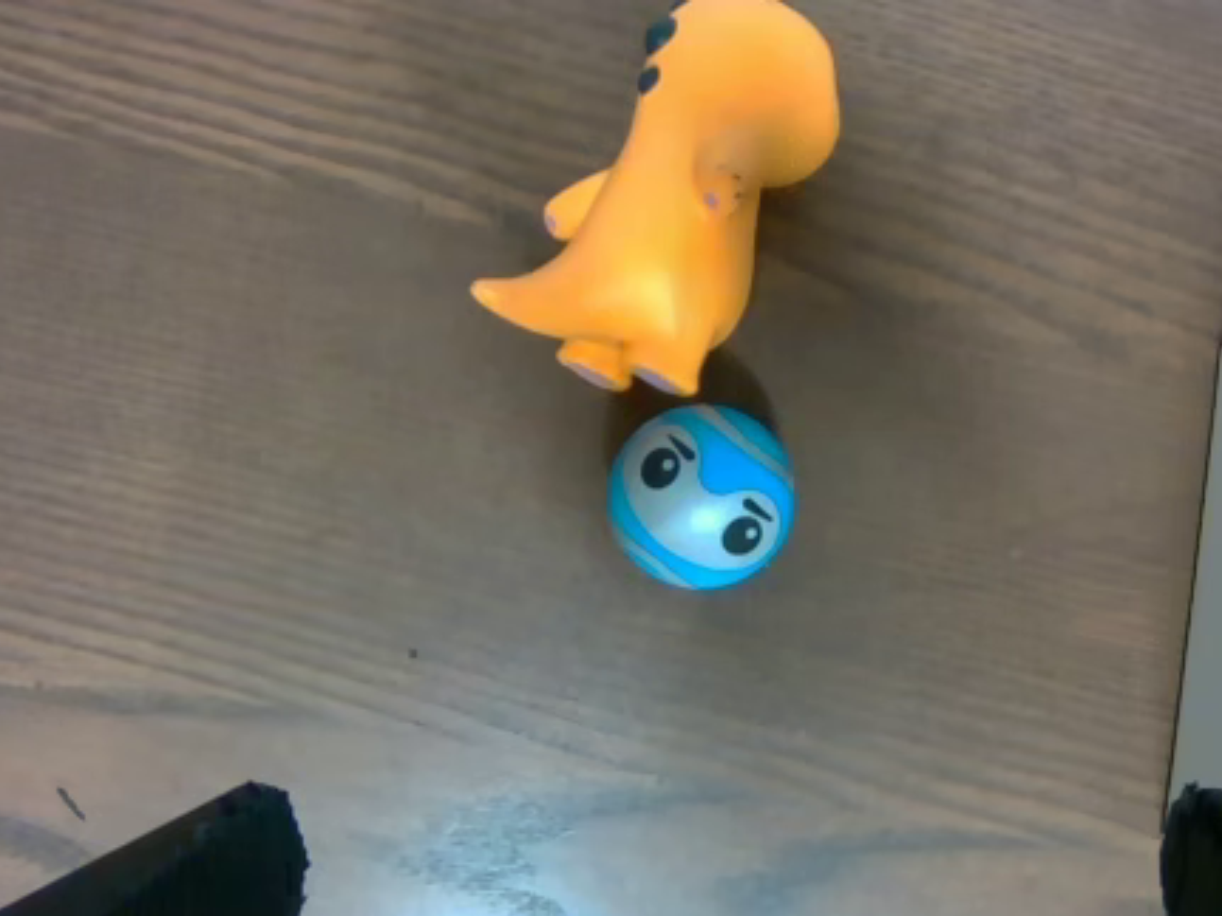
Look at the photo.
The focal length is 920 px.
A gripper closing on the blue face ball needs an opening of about 0.055 meters.
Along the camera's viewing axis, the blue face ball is 0.266 meters out.
